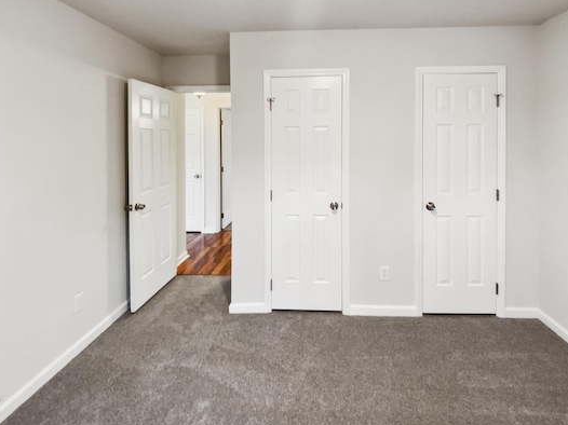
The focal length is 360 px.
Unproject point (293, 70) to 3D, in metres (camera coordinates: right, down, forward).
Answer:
(0.08, -1.14, 2.83)

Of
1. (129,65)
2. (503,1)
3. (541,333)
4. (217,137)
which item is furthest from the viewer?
(217,137)

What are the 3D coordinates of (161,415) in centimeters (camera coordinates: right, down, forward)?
(-62, 103, 191)

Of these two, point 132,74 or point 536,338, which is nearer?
point 536,338

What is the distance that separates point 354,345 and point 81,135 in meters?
2.38

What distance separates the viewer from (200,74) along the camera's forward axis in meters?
3.70

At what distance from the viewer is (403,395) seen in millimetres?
2008

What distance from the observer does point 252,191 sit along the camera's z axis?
2.99 meters

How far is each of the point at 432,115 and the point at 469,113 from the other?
28 centimetres

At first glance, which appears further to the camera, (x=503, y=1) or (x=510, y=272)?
(x=510, y=272)

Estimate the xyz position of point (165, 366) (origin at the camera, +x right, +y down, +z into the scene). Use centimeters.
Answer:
(-74, 97, 236)

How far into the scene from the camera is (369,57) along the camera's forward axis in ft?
9.13

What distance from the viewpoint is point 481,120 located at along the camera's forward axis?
2.75 metres

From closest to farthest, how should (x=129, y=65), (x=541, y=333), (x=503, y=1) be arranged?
1. (x=503, y=1)
2. (x=541, y=333)
3. (x=129, y=65)

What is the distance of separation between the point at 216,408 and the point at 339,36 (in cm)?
269

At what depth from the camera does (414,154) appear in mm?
2830

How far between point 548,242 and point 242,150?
8.16ft

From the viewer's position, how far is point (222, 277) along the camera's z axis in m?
3.98

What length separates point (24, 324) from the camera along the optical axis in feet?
6.93

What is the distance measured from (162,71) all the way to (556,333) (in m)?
4.18

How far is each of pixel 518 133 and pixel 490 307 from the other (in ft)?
4.67

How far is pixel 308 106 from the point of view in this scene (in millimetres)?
2878
